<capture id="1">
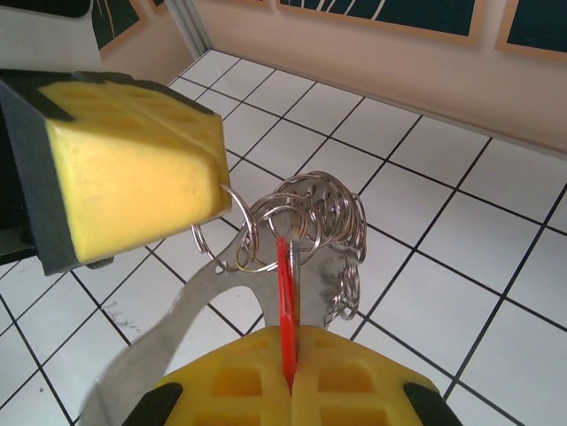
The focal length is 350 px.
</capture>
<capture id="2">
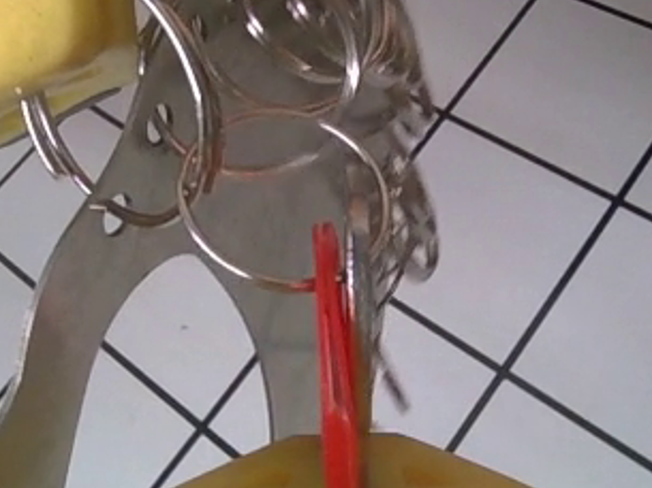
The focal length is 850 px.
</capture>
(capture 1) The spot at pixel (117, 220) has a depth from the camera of 8.3 cm.
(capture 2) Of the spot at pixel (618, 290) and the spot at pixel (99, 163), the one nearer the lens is the spot at pixel (618, 290).
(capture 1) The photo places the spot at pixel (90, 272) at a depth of 51.7 cm.
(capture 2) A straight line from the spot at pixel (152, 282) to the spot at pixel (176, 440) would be 8.4 cm long.
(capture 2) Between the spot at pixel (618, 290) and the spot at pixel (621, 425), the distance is 6.0 cm.
